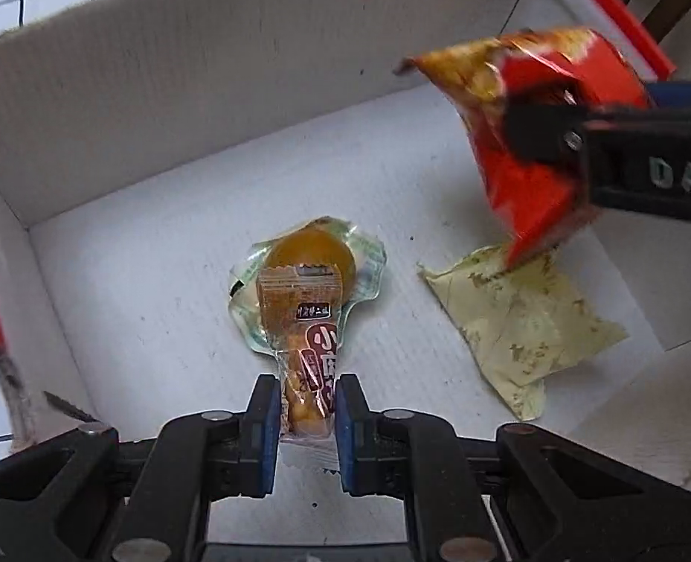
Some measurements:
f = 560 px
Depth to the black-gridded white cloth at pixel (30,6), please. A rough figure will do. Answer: Approximately 11 inches.
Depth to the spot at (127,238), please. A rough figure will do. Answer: Approximately 9 inches.
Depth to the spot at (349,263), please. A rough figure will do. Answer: Approximately 9 inches.
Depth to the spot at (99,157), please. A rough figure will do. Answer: Approximately 9 inches.
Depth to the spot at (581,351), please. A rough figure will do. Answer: Approximately 9 inches.
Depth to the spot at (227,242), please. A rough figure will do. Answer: Approximately 10 inches.
